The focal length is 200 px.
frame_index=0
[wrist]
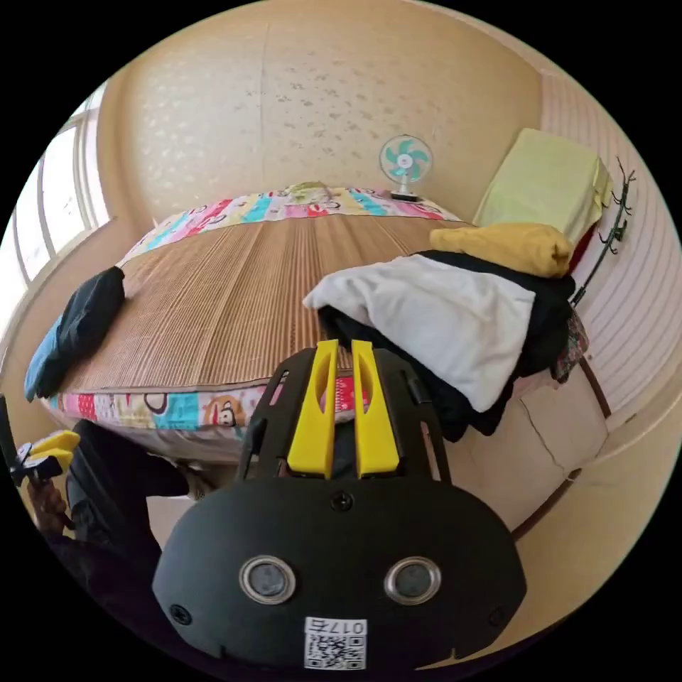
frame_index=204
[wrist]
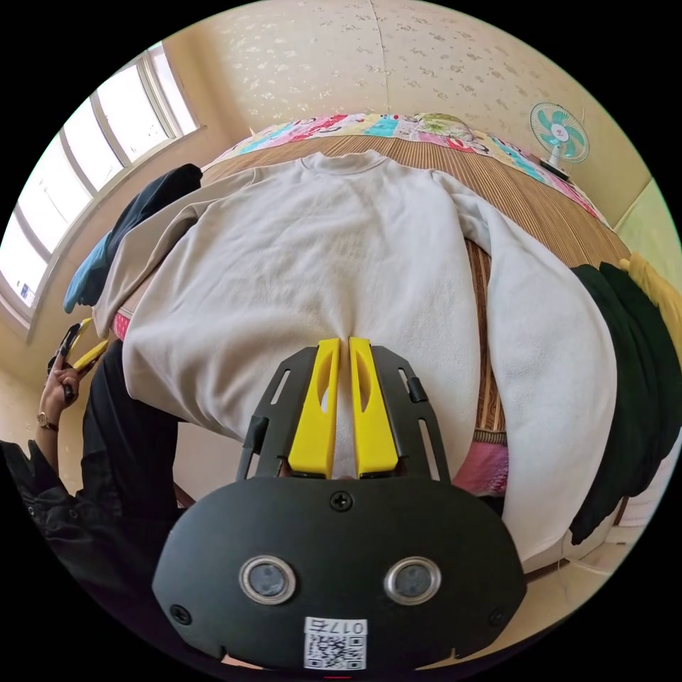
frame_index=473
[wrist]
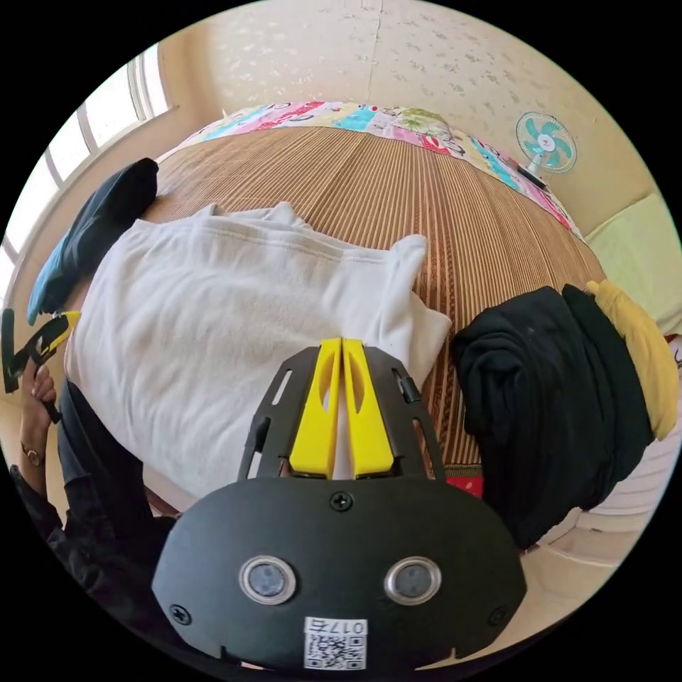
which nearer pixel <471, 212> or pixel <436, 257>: pixel <436, 257>
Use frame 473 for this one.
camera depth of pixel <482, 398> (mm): 174
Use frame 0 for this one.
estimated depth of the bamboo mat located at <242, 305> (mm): 443
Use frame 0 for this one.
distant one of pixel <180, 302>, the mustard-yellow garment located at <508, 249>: pixel <180, 302>
